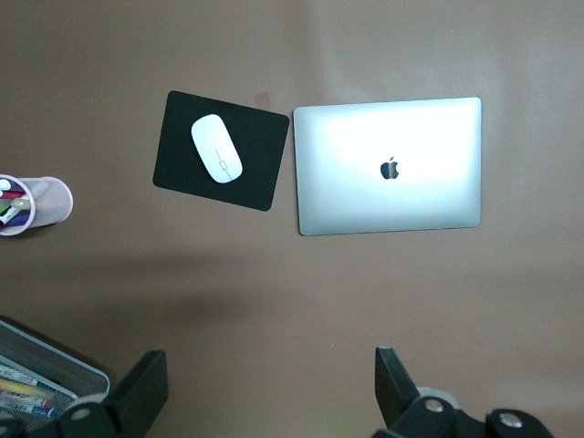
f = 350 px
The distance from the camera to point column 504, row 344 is 0.618 m.
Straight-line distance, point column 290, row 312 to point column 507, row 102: 0.502 m.
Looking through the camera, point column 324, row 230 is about 0.599 m away.
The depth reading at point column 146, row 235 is 0.616 m.
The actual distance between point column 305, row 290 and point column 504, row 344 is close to 0.364 m.
